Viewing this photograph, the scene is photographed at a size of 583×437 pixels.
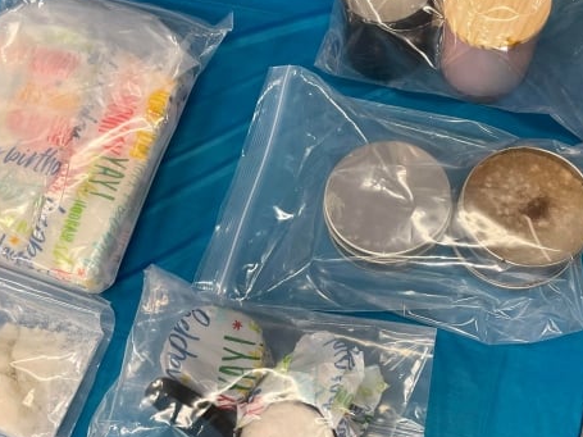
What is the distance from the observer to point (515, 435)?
82cm

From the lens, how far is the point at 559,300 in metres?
0.82

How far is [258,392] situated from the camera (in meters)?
0.74

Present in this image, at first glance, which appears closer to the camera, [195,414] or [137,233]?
[195,414]

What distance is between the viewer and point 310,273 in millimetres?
863

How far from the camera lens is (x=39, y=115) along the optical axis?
91cm

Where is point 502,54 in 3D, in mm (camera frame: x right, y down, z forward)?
(223, -173, 821)

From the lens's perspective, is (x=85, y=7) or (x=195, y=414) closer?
(x=195, y=414)

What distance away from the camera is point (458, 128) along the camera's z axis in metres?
0.88

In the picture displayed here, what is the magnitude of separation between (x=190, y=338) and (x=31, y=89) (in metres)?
0.38

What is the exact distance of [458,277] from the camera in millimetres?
824

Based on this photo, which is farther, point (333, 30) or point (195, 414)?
point (333, 30)

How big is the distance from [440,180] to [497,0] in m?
0.20

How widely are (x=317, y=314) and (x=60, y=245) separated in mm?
308

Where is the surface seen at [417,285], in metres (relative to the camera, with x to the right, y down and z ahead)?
(0.14, 0.07, 0.84)

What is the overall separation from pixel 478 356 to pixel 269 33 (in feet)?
1.60

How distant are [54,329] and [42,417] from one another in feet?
0.34

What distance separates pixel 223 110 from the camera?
38.5 inches

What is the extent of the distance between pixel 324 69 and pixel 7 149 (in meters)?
0.41

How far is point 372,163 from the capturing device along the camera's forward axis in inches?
32.3

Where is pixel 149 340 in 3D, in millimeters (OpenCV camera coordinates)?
(-162, 139, 836)
